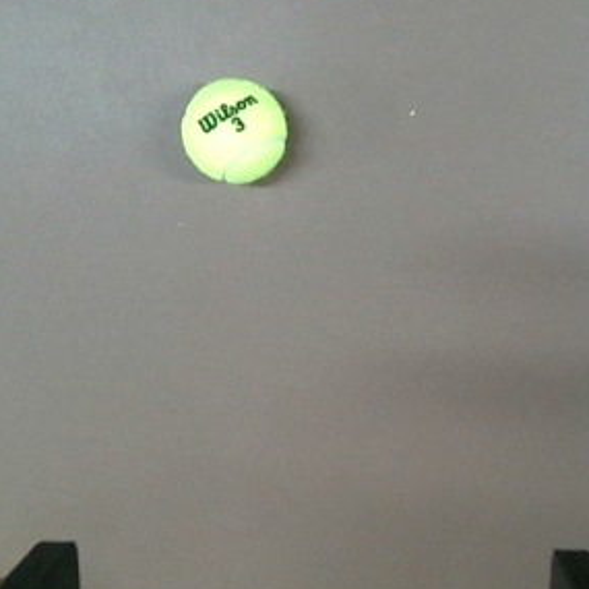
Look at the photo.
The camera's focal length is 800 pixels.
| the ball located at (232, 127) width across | 6.6cm. |
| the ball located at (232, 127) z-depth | 50.6cm. |
